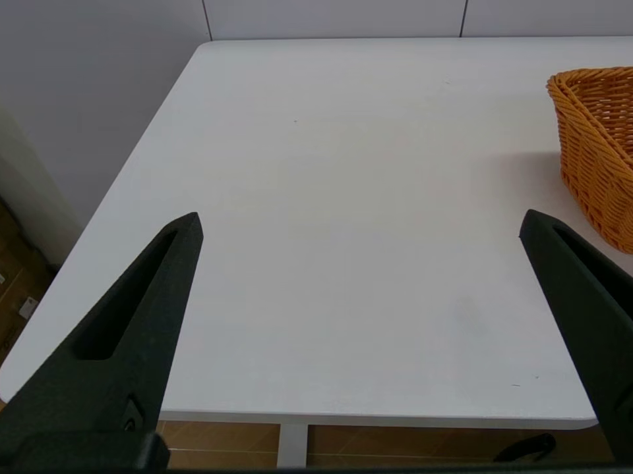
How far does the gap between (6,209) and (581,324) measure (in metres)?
1.239

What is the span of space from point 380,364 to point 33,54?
79.8 cm

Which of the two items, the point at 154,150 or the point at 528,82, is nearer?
the point at 154,150

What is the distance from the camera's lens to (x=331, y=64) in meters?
0.612

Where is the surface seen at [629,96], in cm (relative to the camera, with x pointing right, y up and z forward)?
(29.7, 13.4, 38.8)

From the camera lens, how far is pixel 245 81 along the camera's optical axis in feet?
1.914

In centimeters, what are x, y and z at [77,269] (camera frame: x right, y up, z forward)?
(-19.9, -2.7, 36.2)

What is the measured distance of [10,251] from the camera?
1.064 metres

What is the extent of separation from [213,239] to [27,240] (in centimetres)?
97.8

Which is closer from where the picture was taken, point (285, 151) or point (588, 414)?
point (588, 414)

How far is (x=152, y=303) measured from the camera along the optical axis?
8.5 cm

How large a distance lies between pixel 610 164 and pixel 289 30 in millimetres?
533

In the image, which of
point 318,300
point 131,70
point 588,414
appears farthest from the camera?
point 131,70

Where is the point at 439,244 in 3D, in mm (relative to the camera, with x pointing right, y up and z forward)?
(106, -7, 361)

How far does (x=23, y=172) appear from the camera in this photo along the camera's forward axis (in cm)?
94.5

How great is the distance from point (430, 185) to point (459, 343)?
6.87 inches

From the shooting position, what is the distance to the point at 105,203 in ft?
1.385

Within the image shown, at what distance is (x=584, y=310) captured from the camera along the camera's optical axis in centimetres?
9.0

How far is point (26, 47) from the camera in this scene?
73.4cm

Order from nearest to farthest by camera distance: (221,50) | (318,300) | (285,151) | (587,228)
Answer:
(318,300), (587,228), (285,151), (221,50)

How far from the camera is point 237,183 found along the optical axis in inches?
17.03

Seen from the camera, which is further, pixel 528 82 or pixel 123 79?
pixel 123 79

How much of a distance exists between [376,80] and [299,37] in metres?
0.187
